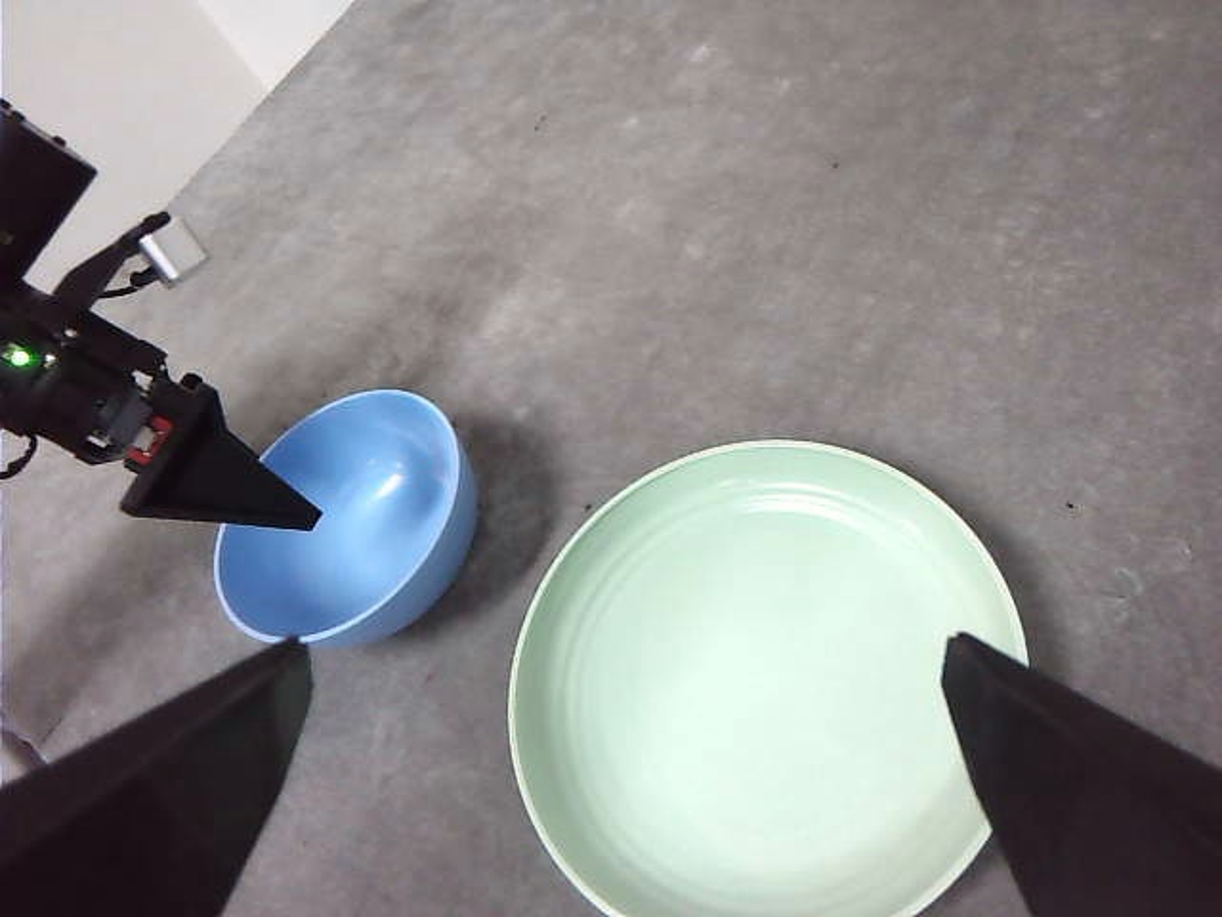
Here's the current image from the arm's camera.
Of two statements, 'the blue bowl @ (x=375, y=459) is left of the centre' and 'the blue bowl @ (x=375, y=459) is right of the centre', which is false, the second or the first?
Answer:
The second
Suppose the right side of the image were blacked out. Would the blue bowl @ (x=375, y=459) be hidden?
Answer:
No
